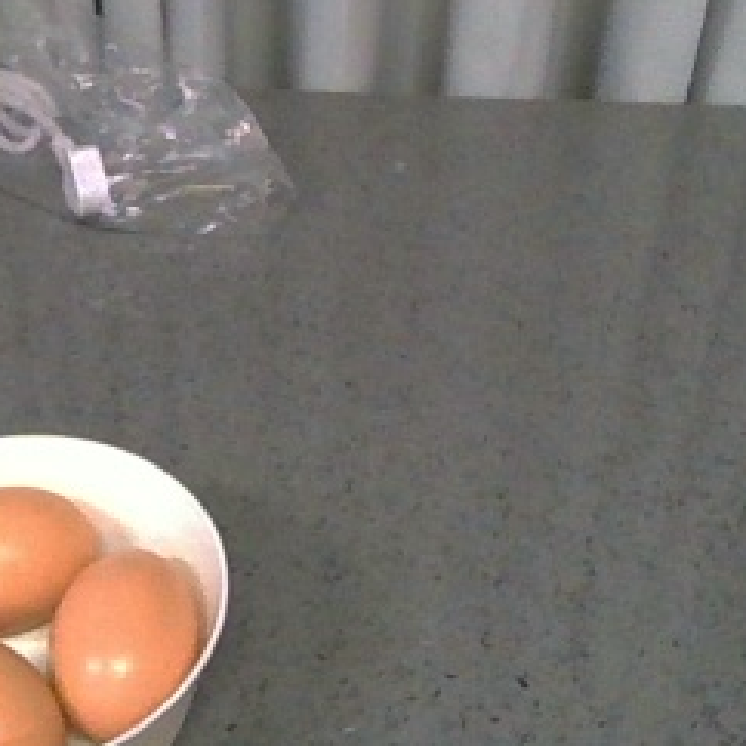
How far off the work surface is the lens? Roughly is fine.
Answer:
305 millimeters
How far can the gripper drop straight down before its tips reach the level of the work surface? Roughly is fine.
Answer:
236 millimeters
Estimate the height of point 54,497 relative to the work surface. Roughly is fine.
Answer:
36 millimeters
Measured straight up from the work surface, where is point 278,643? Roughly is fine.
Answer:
0 millimeters
